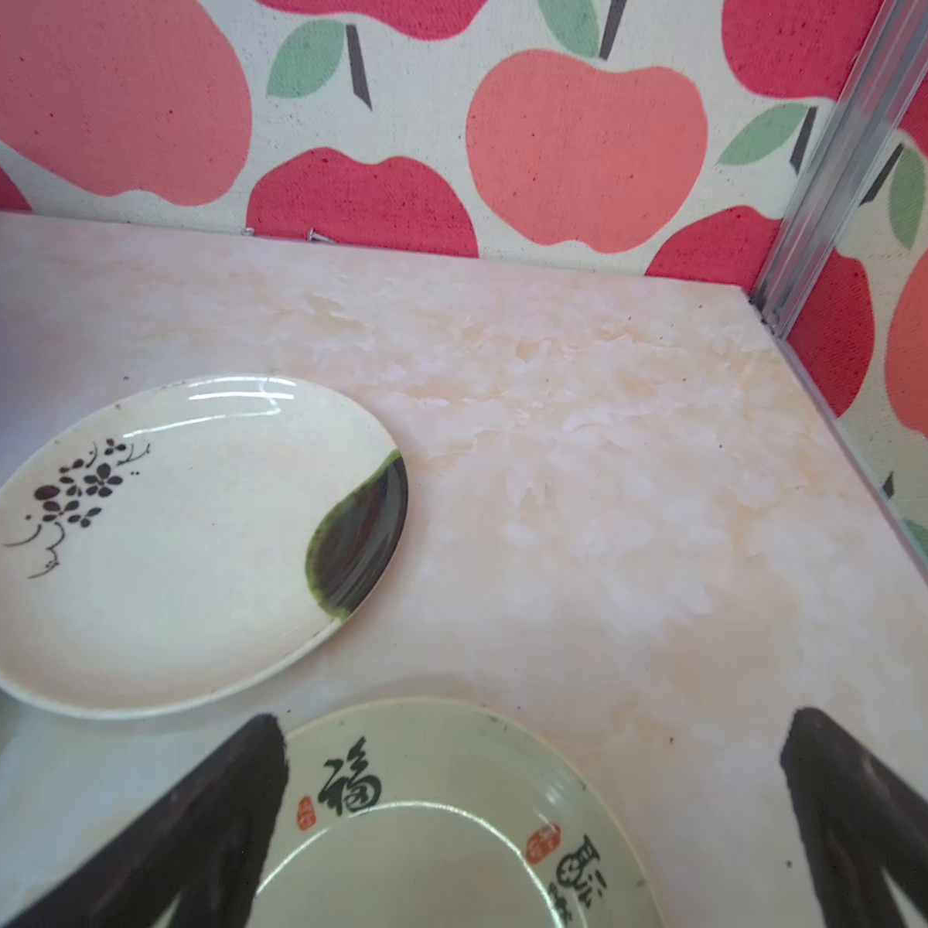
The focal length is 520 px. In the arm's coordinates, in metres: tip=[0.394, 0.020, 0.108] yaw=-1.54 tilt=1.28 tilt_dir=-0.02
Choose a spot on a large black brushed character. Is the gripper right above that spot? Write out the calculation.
Large black brushed character: pixel (350, 787)
Spot straight below the gripper: (485, 853)
Offset right in the image ≈ -0.043 m
Offset up in the image ≈ 0.015 m
Image right, in the arm's axes = (cos(yaw), sin(yaw)) = (cos(-1.54), sin(-1.54)) = (0.031, -1.000)
Image up, in the arm's axes = (-sin(yaw), cos(yaw)) = (1.000, 0.031)
Move = offset right * image right + offset up * image up = -0.043 * (0.031, -1.000) + 0.015 * (1.000, 0.031) = (0.014, 0.043) m
Target = tip + move = (0.394, 0.020) + (0.014, 0.043) = (0.408, 0.063) m
Distance to move = sqrt(0.014^2 + 0.043^2) = 0.045 m
Lined up (within 0.02 m)? 0.045 >= 0.02, so no
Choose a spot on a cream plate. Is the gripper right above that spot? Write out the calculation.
Cream plate: pixel (452, 851)
Spot straight below the gripper: (485, 853)
Offset right in the image ≈ -0.010 m
Offset up in the image ≈ 0.001 m
Image right, in the arm's axes = (cos(yaw), sin(yaw)) = (cos(-1.54), sin(-1.54)) = (0.031, -1.000)
Image up, in the arm's axes = (-sin(yaw), cos(yaw)) = (1.000, 0.031)
Move = offset right * image right + offset up * image up = -0.010 * (0.031, -1.000) + 0.001 * (1.000, 0.031) = (0.001, 0.010) m
Target = tip + move = (0.394, 0.020) + (0.001, 0.010) = (0.395, 0.030) m
Distance to move = sqrt(0.001^2 + 0.010^2) = 0.010 m
Lined up (within 0.02 m)? 0.010 < 0.02, so yes
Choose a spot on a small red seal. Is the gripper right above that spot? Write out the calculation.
Small red seal: pixel (305, 813)
Spot straight below the gripper: (485, 853)
Offset right in the image ≈ -0.055 m
Offset up in the image ≈ 0.009 m
Image right, in the arm's axes = (cos(yaw), sin(yaw)) = (cos(-1.54), sin(-1.54)) = (0.031, -1.000)
Image up, in the arm's axes = (-sin(yaw), cos(yaw)) = (1.000, 0.031)
Move = offset right * image right + offset up * image up = -0.055 * (0.031, -1.000) + 0.009 * (1.000, 0.031) = (0.007, 0.055) m
Target = tip + move = (0.394, 0.020) + (0.007, 0.055) = (0.401, 0.075) m
Distance to move = sqrt(0.007^2 + 0.055^2) = 0.055 m
Lined up (within 0.02 m)? 0.055 >= 0.02, so no
